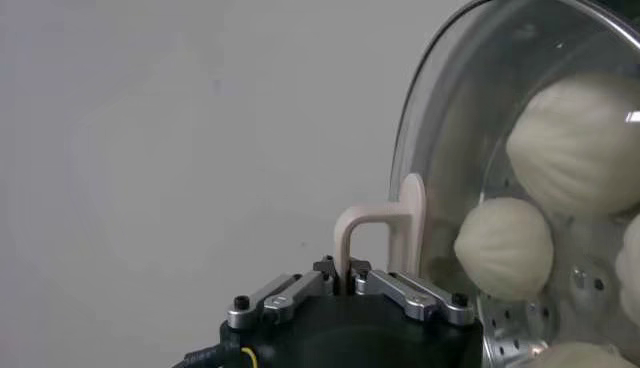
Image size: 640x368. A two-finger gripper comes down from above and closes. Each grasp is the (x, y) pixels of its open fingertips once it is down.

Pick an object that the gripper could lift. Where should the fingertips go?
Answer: [[493, 196], [518, 309]]

